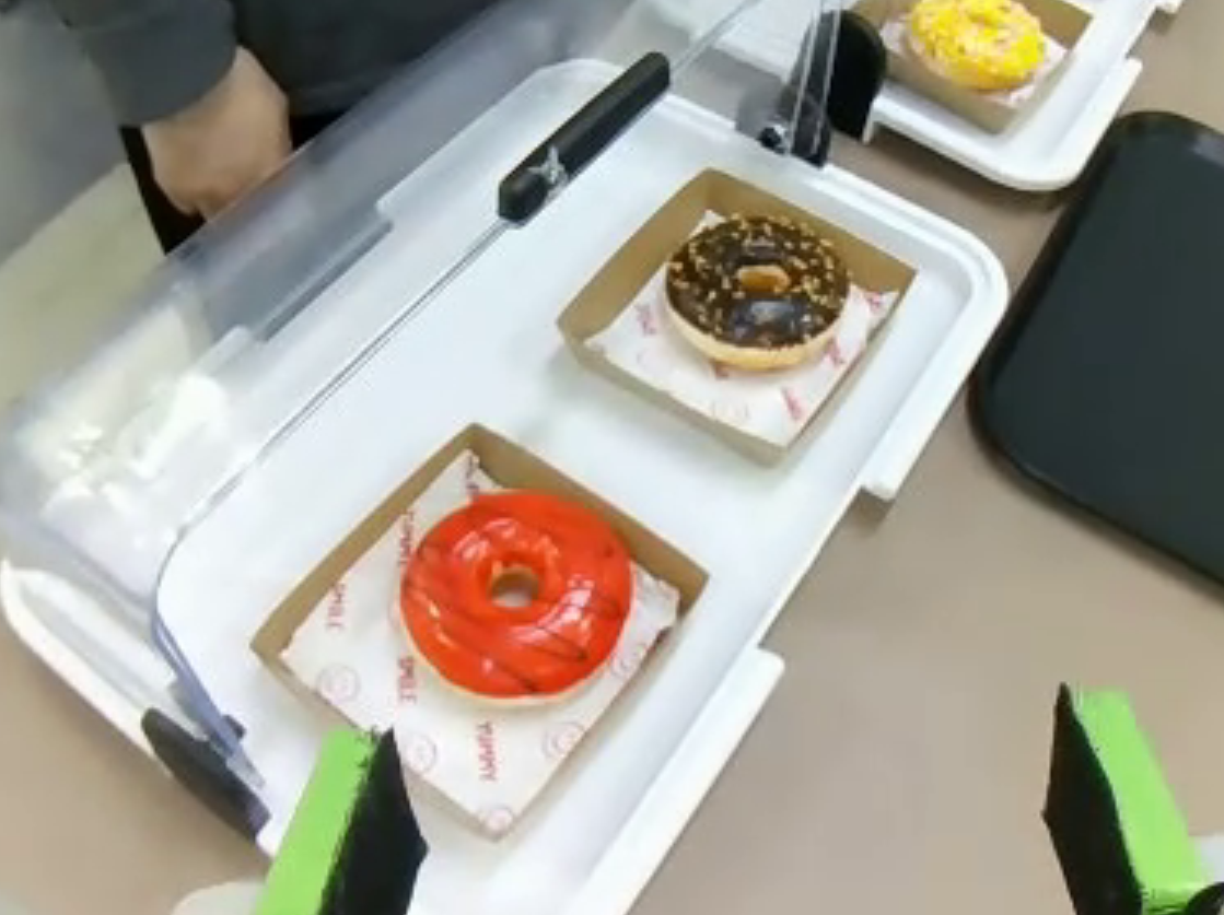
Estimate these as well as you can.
How far into the scene is the black tray @ x=1212, y=365, counting from the camera in centimetres?
62.5 cm
narrower than 20 cm, the red donut @ x=520, y=585? Yes or no?
yes
Report the depth value at the white tray @ x=513, y=913. [centimetres]
41.9 cm
